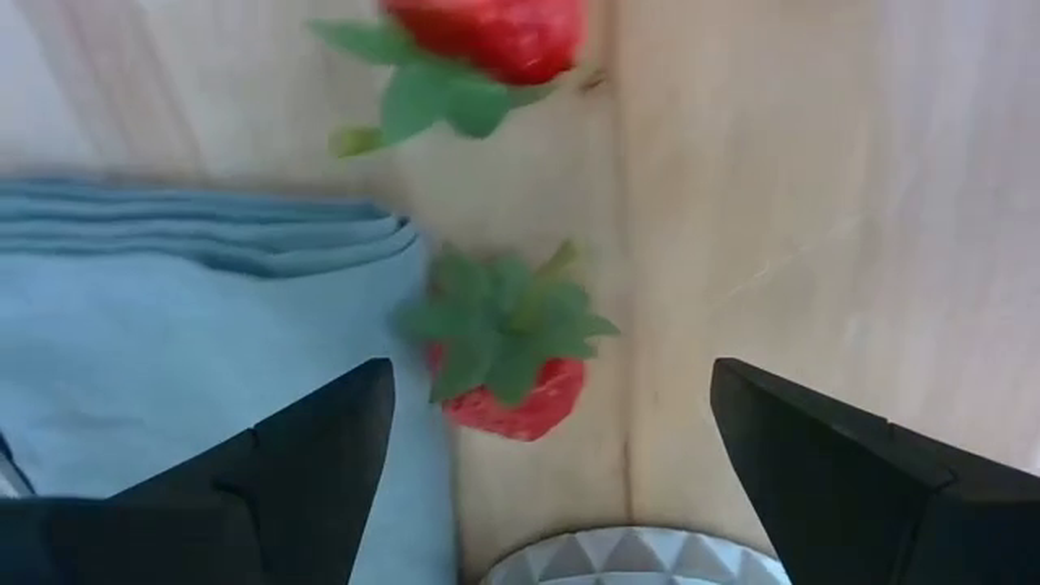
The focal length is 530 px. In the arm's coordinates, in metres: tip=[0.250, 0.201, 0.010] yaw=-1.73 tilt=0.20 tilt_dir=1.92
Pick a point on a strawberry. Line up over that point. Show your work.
Strawberry: pixel (507, 366)
Where the gripper would land: (569, 379)
Gap right in the picture ~ -0.011 m
Gap up in the picture ~ 0.007 m
Picture right, in the arm's axes = (cos(yaw), sin(yaw)) = (cos(-1.73), sin(-1.73)) = (-0.159, -0.987)
Picture up, in the arm's axes = (-sin(yaw), cos(yaw)) = (0.987, -0.159)
Move = gap right * picture right + gap up * picture up = -0.011 * (-0.159, -0.987) + 0.007 * (0.987, -0.159) = (0.009, 0.010) m
New position = tip + move = (0.250, 0.201) + (0.009, 0.010) = (0.259, 0.211) m
Length of the move = sqrt(0.009**2 + 0.010**2) = 0.013 m
Already lined up (within 0.02 m)? 0.013 < 0.02, so yes
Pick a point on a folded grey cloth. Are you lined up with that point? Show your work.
Folded grey cloth: pixel (179, 325)
Where the gripper would land: (569, 379)
Gap right in the picture ~ -0.080 m
Gap up in the picture ~ 0.011 m
Picture right, in the arm's axes = (cos(yaw), sin(yaw)) = (cos(-1.73), sin(-1.73)) = (-0.159, -0.987)
Picture up, in the arm's axes = (-sin(yaw), cos(yaw)) = (0.987, -0.159)
Move = gap right * picture right + gap up * picture up = -0.080 * (-0.159, -0.987) + 0.011 * (0.987, -0.159) = (0.024, 0.077) m
New position = tip + move = (0.250, 0.201) + (0.024, 0.077) = (0.274, 0.278) m
Length of the move = sqrt(0.024**2 + 0.077**2) = 0.081 m
Lined up (within 0.02 m)? 0.081 >= 0.02, so no
